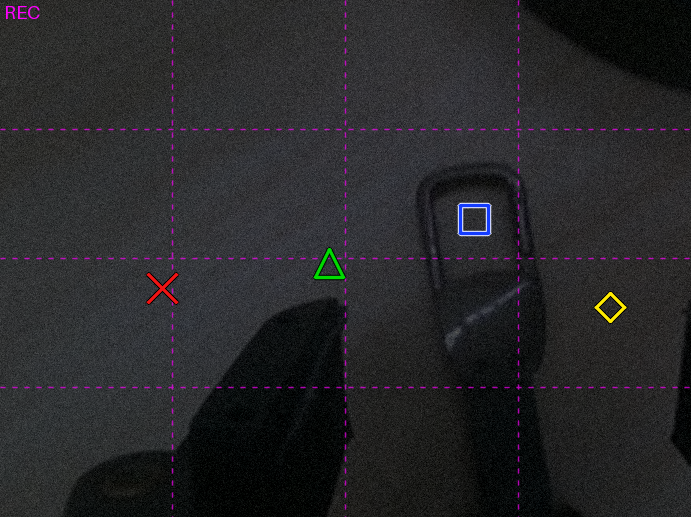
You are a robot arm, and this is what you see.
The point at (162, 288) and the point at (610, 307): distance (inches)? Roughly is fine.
3 in
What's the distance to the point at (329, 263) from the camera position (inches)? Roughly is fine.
5 in
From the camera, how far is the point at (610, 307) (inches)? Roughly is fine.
5 in
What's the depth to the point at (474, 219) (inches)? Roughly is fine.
5 in
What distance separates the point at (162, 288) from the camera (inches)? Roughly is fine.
5 in
